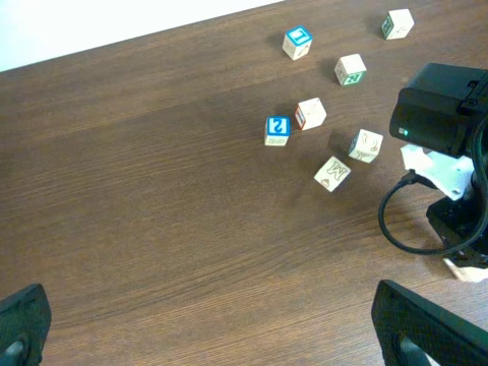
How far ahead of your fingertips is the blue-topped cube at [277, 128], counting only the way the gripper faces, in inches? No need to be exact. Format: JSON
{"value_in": 14}
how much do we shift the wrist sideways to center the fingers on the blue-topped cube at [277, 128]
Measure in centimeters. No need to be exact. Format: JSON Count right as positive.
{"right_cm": 9}
